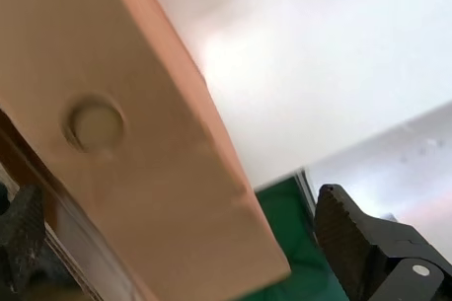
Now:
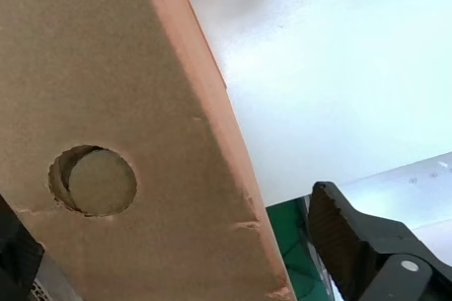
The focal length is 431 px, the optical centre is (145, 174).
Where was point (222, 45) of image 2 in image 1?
[197, 46]
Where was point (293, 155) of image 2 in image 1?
[276, 137]
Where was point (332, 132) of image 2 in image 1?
[307, 112]
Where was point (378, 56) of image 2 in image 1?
[336, 38]
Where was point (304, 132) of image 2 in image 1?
[282, 115]
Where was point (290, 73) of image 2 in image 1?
[261, 62]
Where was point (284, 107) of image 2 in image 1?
[260, 93]
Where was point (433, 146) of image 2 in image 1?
[402, 113]
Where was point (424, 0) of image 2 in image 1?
out of view
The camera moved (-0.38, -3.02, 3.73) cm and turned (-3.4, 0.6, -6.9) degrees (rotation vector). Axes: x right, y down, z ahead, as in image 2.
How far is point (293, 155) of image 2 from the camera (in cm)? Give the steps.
Match in image 1: (276, 137)
Lens distortion: small
Without the rotation = (276, 137) rotated by (3.4, -0.6, 6.9) degrees = (277, 127)
Shift in y = 127 - 155 = -28 px
Pixels from centre = 127 - 174 = -47 px
Depth = (focal length * move down - pixels from centre * move ahead) / shift = (431 * (-3.02) - (-47) * 3.73) / (-28) = (-1301.62 - (-175.31)) / (-28) = -1126.31 / (-28) = 40.2 cm
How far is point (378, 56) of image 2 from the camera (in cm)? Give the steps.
Match in image 1: (336, 38)
Lens distortion: small
Without the rotation = (336, 38) rotated by (3.4, -0.6, 6.9) degrees = (351, 34)
Shift in x = 351 - 378 = -27 px
Pixels from centre = 351 - 145 = 206 px
Depth = (focal length * move right - pixels from centre * move ahead) / shift = (431 * (-0.38) - 206 * 3.73) / (-27) = (-163.78 - 768.38) / (-27) = -932.16 / (-27) = 34.5 cm
